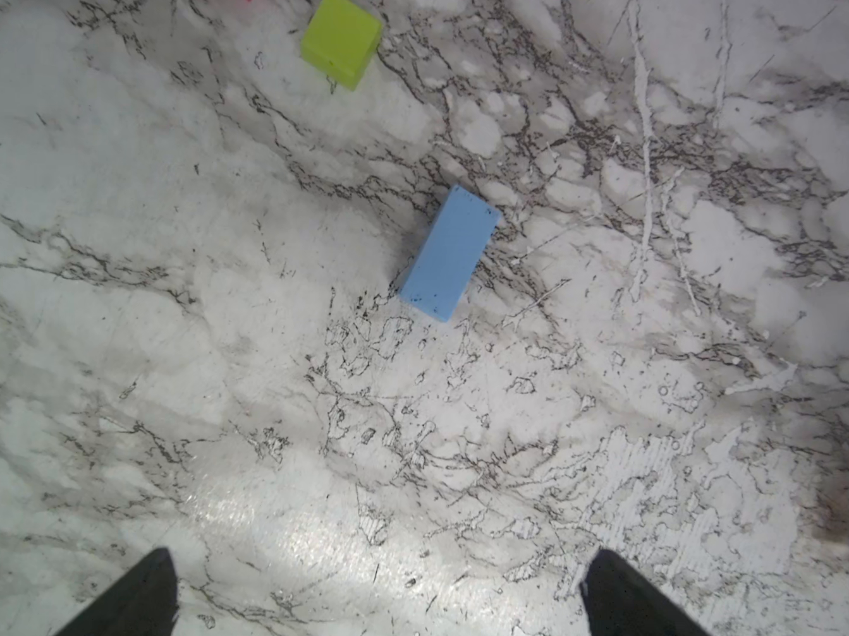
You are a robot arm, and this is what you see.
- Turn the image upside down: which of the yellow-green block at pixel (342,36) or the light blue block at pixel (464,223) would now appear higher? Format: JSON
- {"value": "the light blue block"}
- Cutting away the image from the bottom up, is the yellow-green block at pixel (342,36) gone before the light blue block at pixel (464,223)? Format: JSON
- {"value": "no"}
